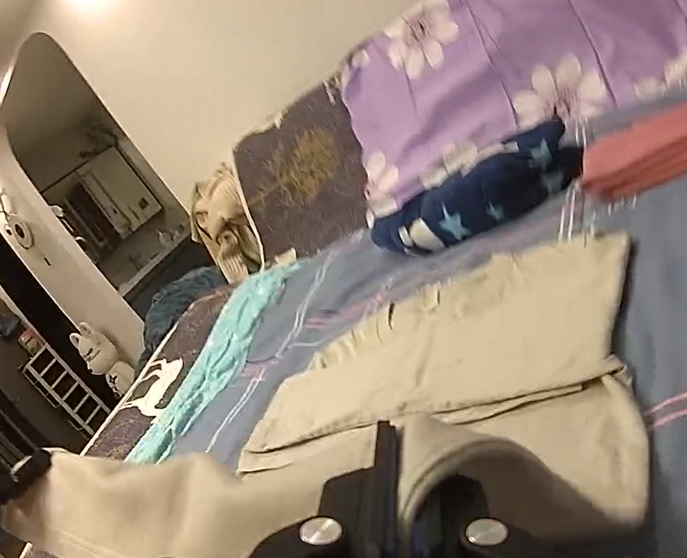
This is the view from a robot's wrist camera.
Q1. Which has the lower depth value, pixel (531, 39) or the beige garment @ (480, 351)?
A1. The beige garment @ (480, 351).

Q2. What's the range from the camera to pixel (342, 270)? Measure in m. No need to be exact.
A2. Around 1.07 meters.

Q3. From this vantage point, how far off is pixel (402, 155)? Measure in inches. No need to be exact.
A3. Around 53 inches.

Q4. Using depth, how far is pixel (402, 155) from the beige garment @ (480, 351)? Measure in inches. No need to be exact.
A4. Around 40 inches.

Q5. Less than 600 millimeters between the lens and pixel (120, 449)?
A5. Nope.

